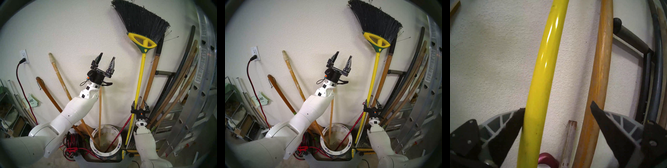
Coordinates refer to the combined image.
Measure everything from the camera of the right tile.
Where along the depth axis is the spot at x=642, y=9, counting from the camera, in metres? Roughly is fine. 0.33 m.
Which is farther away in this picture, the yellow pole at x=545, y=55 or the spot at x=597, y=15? The spot at x=597, y=15.
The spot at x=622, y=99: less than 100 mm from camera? No.
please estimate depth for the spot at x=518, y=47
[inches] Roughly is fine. 8 in.
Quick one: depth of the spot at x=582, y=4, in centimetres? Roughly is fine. 25 cm.
